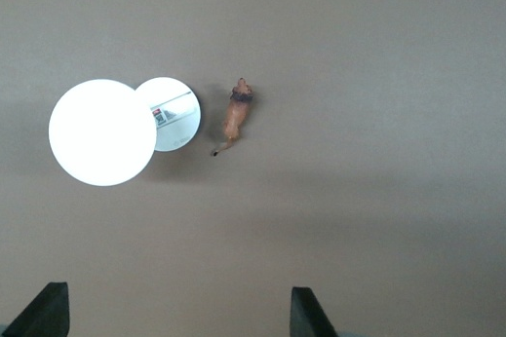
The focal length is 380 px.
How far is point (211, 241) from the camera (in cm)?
66.2
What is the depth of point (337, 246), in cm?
66.2
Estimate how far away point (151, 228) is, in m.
0.659
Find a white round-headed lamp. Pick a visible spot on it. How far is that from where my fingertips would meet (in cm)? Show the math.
Where the fingertips would meet: at (180, 308), depth ~ 16.4 cm
White round-headed lamp: at (101, 125), depth ~ 41.8 cm
Forward = object depth - fingertip depth = 41.8 - 16.4 = 25.4 cm
Right of the fingertips ~ -10.3 cm
Down from the fingertips ~ -10.7 cm
Total distance = sqrt(forward**2 + right**2 + down**2) = sqrt(25.4**2 + (-10.3)**2 + (-10.7)**2) = 29.4 cm
